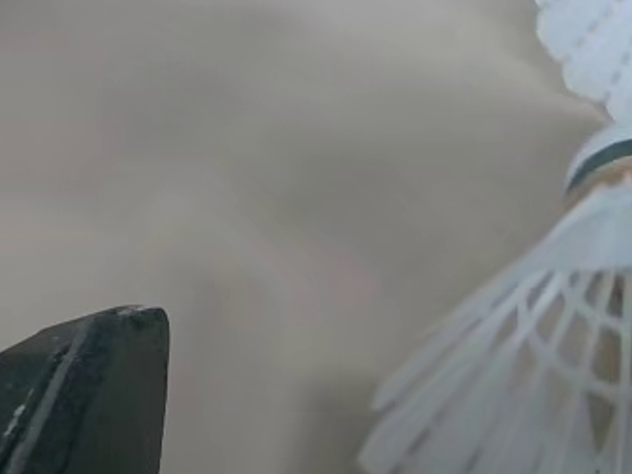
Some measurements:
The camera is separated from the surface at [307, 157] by 6.0 inches.
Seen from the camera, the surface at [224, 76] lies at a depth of 6.9 inches.
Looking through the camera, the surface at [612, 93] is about 6.1 inches away.
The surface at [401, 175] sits 5.7 inches from the camera.
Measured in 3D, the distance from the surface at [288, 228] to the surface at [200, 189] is 0.9 inches.
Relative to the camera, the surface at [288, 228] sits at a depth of 5.5 inches.
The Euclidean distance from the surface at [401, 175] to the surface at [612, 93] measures 2.0 inches.
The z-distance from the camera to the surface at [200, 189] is 5.9 inches.
